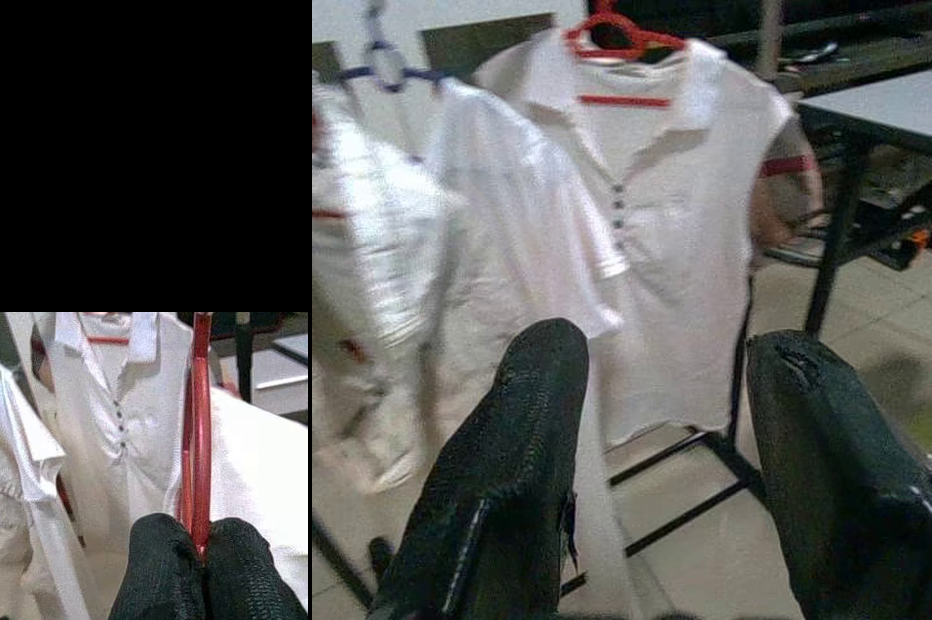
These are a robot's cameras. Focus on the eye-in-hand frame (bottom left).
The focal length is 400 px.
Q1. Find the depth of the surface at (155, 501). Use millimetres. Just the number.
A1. 707

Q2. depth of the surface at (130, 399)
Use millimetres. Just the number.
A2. 623

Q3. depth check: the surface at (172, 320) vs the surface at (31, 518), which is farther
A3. surface at (31, 518)

